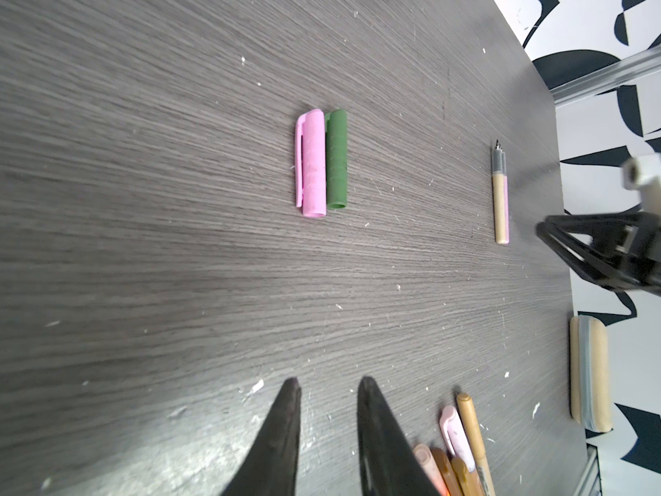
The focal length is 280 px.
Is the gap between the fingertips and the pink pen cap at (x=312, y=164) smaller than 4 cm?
No.
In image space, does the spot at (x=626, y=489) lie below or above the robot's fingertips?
Below.
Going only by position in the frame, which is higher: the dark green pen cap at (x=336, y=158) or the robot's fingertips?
The dark green pen cap at (x=336, y=158).
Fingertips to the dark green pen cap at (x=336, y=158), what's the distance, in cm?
12.0
